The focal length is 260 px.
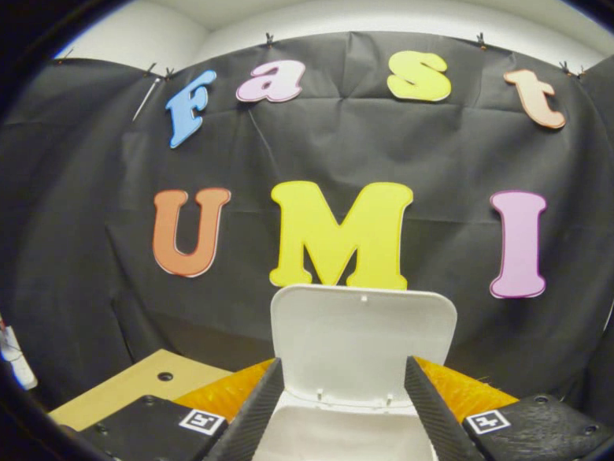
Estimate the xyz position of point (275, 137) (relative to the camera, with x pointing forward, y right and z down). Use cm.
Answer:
(67.5, -9.7, -30.2)

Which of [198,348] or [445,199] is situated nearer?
[445,199]

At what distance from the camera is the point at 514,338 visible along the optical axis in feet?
1.435

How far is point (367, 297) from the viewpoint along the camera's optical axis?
226 mm

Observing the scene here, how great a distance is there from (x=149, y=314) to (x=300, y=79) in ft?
3.451

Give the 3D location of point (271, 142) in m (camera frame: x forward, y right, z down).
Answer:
(0.677, -0.108, -0.286)

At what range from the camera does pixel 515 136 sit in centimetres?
46.0

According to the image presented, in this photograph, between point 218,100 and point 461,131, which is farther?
point 218,100

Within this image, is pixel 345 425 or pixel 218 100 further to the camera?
pixel 218 100

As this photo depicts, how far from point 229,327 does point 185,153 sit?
2.139ft

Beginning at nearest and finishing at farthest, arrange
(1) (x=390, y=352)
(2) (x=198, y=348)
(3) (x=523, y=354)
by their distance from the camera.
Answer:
(1) (x=390, y=352)
(3) (x=523, y=354)
(2) (x=198, y=348)

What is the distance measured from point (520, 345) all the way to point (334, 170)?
758 mm

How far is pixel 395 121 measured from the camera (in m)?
0.592

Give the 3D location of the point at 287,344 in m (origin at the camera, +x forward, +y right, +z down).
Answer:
(0.257, -0.026, 0.145)

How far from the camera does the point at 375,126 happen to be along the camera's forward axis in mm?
608

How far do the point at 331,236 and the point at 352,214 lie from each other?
0.079 meters

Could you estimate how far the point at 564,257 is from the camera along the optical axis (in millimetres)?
390

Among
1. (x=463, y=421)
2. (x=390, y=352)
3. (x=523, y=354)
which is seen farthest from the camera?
(x=523, y=354)

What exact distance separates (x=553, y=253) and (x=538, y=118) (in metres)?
0.453

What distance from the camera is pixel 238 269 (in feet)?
2.202

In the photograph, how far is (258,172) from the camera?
0.680 meters

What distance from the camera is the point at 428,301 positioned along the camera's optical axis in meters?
0.208

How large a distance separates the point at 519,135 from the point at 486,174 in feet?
0.637
